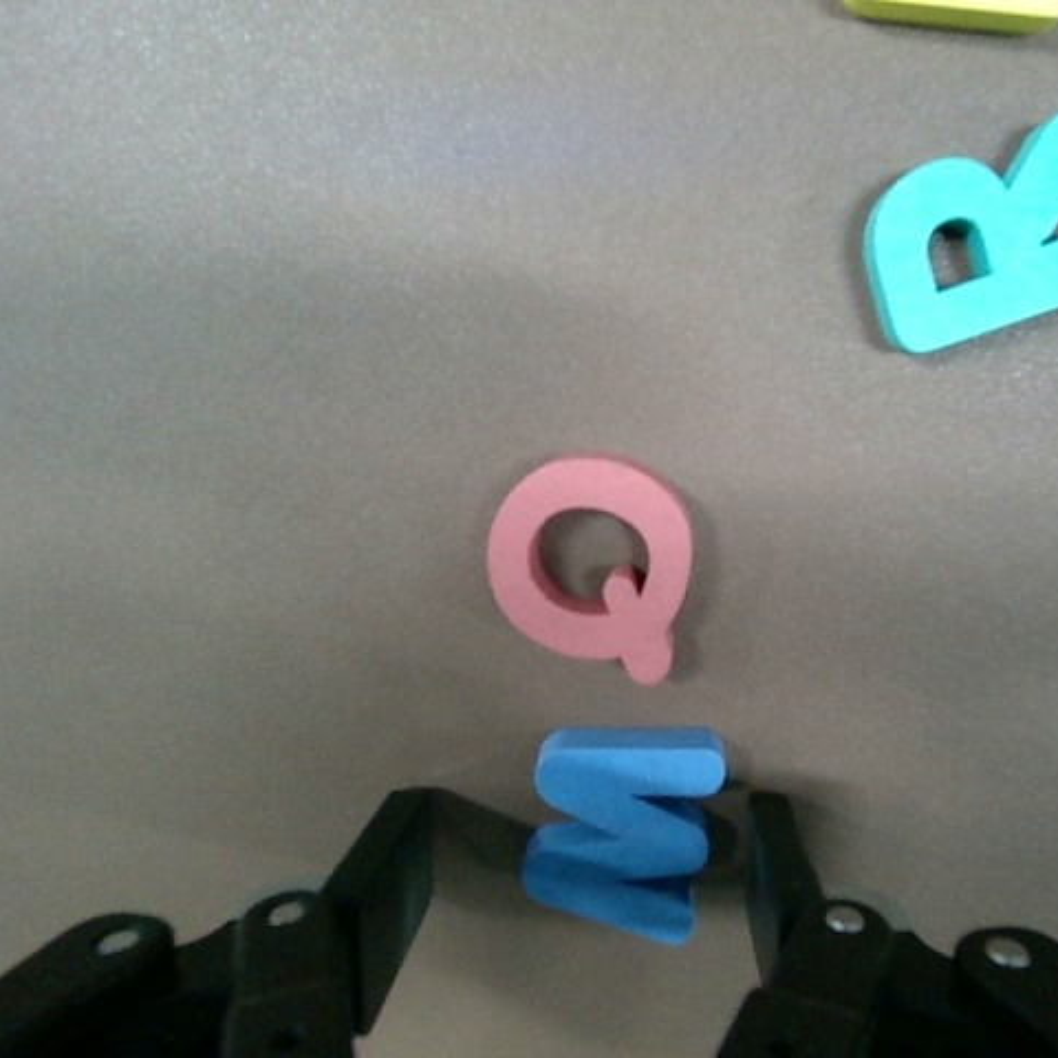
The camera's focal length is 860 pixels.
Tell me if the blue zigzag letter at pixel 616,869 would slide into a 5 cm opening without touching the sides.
Yep.

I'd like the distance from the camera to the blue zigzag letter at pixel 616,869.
I'd say 14.7 cm.

